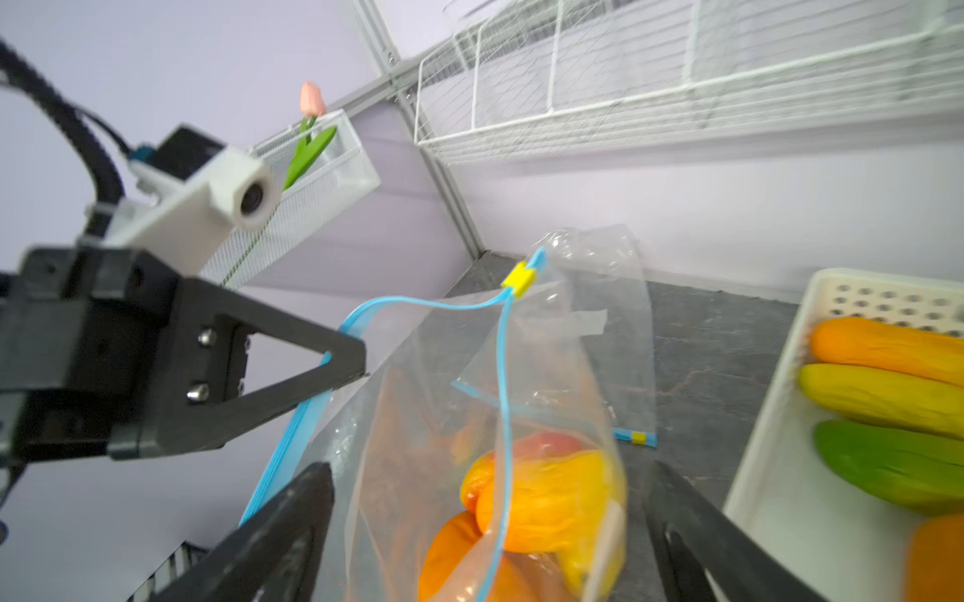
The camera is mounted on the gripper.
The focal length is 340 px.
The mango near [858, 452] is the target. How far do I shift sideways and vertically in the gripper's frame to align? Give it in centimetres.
Move 30.3 cm to the right and 14.3 cm down.
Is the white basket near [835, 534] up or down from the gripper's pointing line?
It's down in the gripper's frame.
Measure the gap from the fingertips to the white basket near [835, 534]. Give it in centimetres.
The white basket near [835, 534] is 34.7 cm away.
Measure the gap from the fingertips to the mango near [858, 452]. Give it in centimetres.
The mango near [858, 452] is 36.0 cm away.
